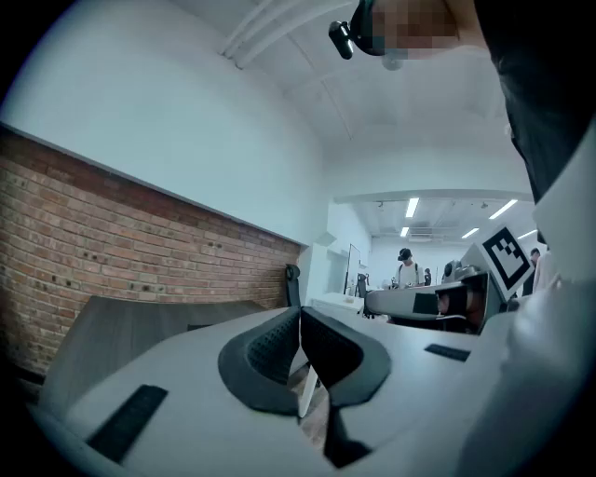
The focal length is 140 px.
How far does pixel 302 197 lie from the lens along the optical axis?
1.58 meters

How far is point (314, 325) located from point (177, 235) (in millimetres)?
1014

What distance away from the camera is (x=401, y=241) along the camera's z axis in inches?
192.96

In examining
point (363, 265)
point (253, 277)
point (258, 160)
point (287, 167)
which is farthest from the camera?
point (363, 265)

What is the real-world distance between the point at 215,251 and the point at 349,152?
214.2 centimetres

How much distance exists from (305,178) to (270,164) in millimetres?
579

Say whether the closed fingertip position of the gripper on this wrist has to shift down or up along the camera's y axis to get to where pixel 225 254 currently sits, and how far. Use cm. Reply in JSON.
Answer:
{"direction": "down", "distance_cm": 7.6}

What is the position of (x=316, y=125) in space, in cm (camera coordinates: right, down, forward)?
(25.7, -167.3, 174.0)

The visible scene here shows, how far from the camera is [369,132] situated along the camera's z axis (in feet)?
5.64

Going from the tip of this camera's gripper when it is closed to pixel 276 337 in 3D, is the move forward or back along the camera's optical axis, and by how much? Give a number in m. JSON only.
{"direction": "back", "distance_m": 0.032}

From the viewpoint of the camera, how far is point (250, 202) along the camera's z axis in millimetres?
1036

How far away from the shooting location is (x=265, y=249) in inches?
53.10

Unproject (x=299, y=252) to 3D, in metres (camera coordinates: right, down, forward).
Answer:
(0.008, 0.178, 1.789)

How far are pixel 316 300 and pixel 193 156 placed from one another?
1840 millimetres

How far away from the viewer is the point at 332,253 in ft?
7.86

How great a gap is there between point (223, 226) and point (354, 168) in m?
1.77

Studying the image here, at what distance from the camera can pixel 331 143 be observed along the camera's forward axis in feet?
6.68

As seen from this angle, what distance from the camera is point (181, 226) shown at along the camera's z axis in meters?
0.75

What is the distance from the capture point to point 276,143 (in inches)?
48.36

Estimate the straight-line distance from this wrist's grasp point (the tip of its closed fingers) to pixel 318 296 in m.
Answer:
1.83

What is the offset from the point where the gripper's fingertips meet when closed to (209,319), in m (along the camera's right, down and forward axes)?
(-0.532, 0.421, 0.562)

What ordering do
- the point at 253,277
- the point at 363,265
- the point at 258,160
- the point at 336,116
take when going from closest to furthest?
the point at 258,160 < the point at 253,277 < the point at 336,116 < the point at 363,265

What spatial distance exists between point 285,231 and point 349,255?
1.66 meters

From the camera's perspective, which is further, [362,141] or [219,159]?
[362,141]

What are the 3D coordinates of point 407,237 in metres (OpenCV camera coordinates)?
(4.376, -0.043, 4.836)

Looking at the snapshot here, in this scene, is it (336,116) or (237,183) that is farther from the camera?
(336,116)

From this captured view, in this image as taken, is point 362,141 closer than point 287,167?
No
